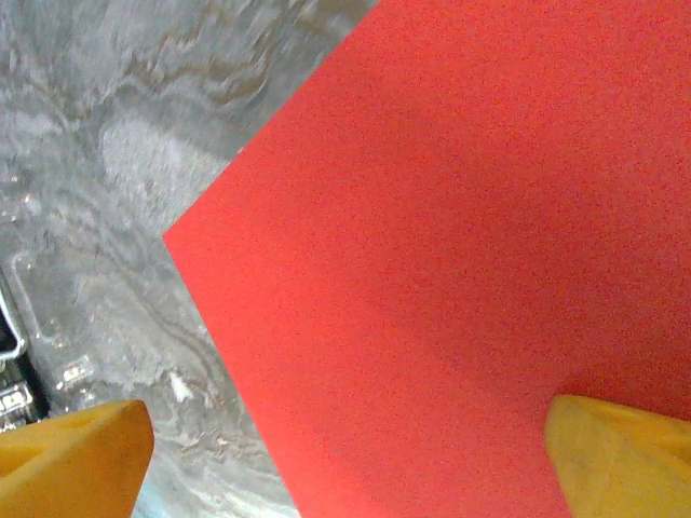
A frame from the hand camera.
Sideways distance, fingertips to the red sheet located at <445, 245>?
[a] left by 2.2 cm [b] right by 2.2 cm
[b]
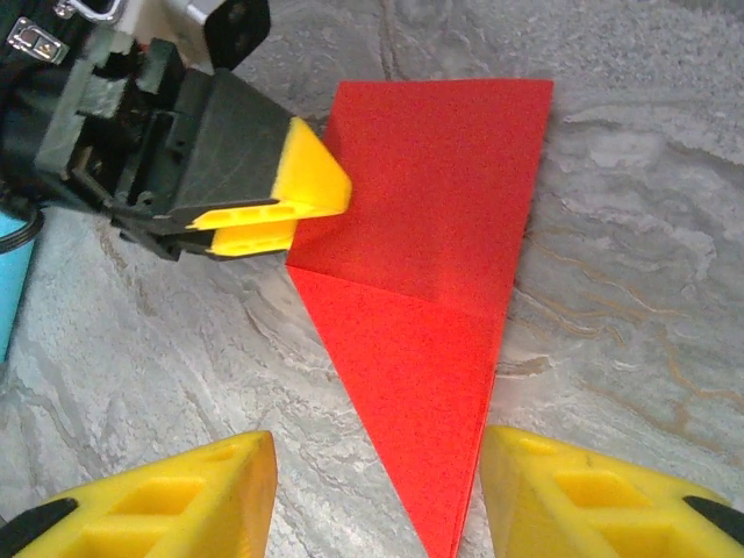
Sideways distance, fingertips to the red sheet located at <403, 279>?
right by 1.2 cm
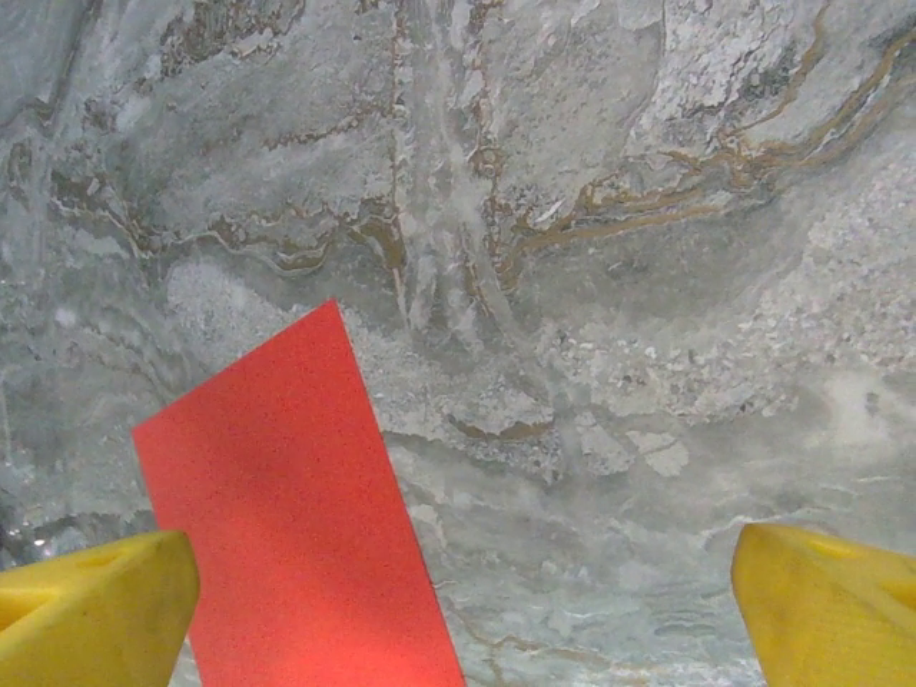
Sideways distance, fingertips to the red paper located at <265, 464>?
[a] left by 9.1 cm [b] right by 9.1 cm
[a]
